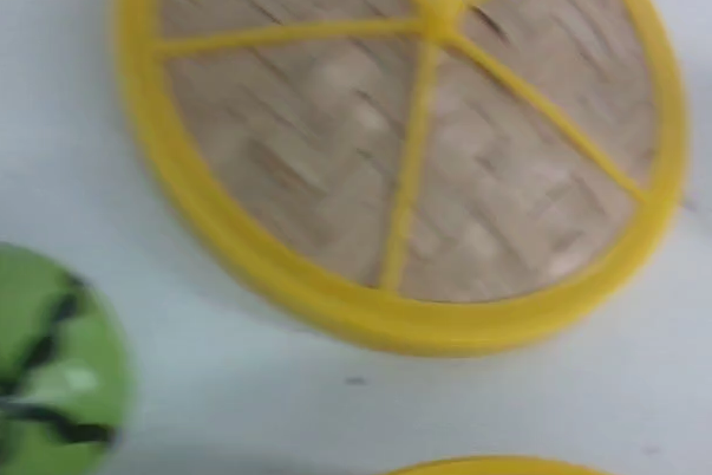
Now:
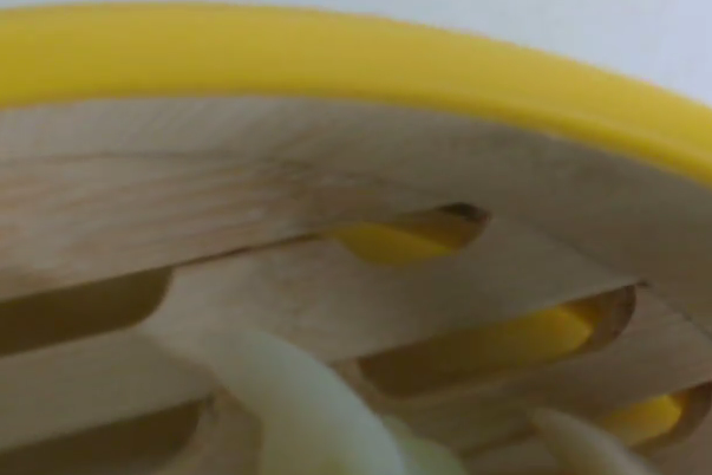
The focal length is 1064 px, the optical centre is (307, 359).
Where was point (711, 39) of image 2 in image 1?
[596, 409]
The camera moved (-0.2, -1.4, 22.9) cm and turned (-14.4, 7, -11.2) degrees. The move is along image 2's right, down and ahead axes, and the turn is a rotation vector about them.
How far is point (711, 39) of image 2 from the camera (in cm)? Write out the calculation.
In image 1: (596, 409)
Lens distortion: small
With the camera's turn undone = (596, 409) rotated by (14.4, -7, 11.2) degrees = (475, 185)
Shift in x = 475 − 711 = -236 px
Pixels from centre = 475 − 307 = 168 px
Depth = (focal length × move right − pixels from centre × move ahead) / shift = (1064 × (-0.2) − 168 × 22.9) / (-236) = (-212.8 − 3847.2) / (-236) = -4060 / (-236) = 17.2 cm
